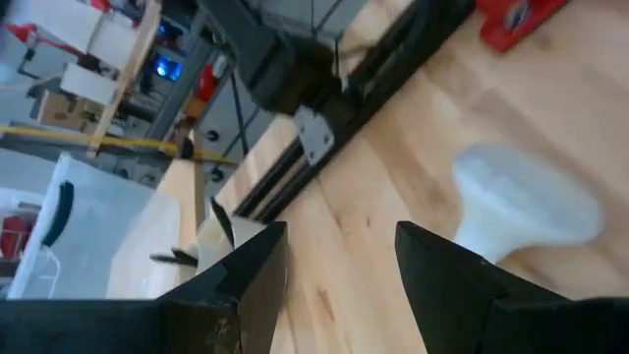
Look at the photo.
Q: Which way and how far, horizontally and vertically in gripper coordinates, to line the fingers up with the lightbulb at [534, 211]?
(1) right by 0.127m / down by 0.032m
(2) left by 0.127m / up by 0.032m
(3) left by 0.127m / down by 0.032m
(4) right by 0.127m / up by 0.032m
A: 1
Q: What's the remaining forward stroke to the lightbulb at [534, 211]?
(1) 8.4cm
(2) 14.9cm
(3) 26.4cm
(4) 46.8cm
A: 1
